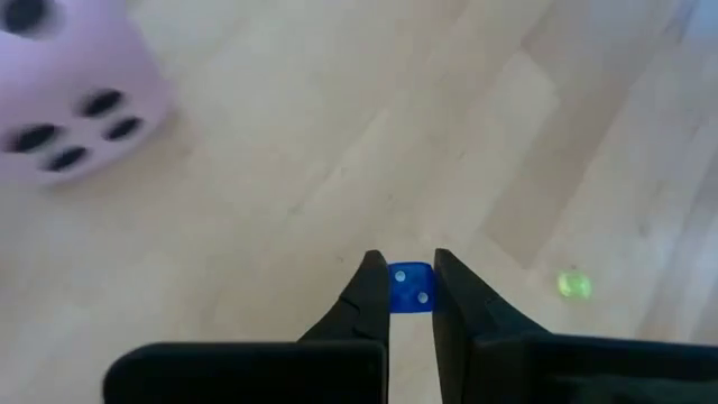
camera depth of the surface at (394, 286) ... 3.6 inches
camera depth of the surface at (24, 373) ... 6.4 inches
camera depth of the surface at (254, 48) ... 8.4 inches
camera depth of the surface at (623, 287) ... 10.7 inches
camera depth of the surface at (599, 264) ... 10.5 inches
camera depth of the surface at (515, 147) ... 10.2 inches
